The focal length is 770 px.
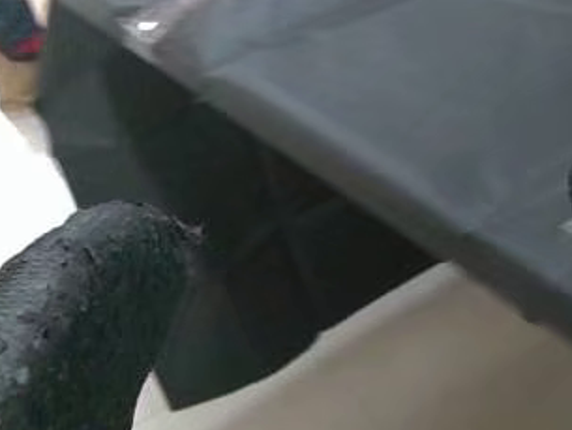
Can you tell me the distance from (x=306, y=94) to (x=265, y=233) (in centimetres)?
53.5

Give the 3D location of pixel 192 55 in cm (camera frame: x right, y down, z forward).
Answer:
(-5.0, -8.7, 41.7)

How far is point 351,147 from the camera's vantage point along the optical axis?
287 mm

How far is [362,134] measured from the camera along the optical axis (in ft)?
0.951

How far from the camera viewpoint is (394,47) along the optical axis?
0.346 meters

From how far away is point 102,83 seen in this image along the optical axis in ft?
2.332

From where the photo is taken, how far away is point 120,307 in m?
0.085

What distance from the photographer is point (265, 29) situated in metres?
0.412

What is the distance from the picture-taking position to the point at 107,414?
8.2cm

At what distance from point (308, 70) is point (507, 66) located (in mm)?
94

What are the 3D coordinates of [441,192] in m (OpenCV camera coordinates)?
(0.051, -0.007, 0.244)

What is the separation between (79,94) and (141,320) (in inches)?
26.13

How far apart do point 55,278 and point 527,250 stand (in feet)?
0.523

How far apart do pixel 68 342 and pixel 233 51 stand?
34.0 centimetres

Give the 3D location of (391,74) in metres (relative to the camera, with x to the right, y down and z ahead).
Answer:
(0.046, -0.061, 0.324)

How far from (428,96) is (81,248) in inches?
9.19

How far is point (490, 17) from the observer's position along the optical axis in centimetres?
34.8

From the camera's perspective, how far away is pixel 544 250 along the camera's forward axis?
8.15 inches
